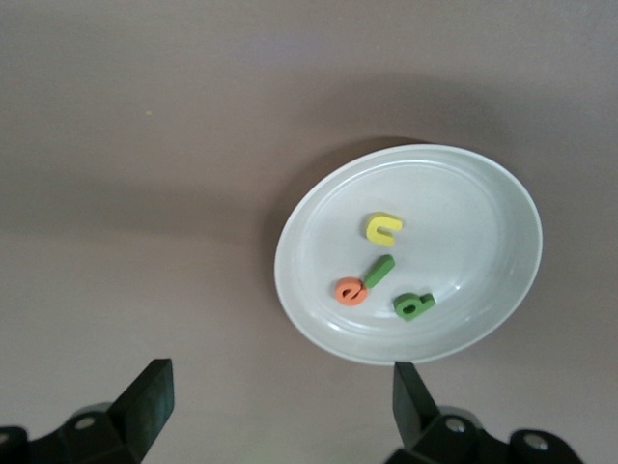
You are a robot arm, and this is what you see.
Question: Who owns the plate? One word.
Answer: Unknown

Question: Identify whichever of the spot at column 303, row 402 and the beige plate at column 473, row 208 lies farther from the camera.
Answer: I'd go with the spot at column 303, row 402.

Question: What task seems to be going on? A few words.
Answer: Sorting letters onto a plate

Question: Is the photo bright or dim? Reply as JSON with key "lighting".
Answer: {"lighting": "dim"}

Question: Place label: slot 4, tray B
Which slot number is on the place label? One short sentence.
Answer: The label says slot 4.

